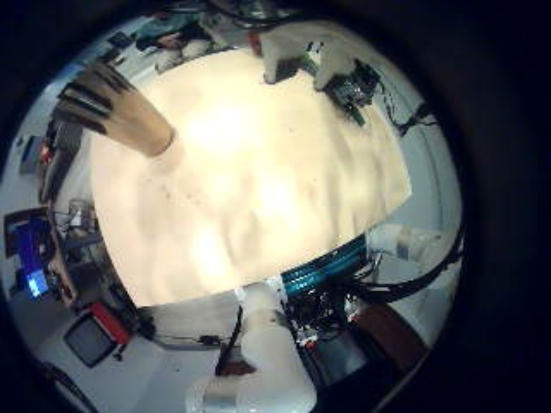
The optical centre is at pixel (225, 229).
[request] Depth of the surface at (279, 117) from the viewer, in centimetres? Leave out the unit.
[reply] 23.5
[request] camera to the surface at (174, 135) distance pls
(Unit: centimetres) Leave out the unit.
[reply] 26.5
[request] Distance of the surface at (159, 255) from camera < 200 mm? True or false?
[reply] false
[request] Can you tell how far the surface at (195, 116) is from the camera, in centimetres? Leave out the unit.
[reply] 25.3
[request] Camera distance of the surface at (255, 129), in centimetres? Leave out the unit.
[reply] 24.8
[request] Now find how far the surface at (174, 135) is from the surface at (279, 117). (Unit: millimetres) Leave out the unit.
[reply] 264
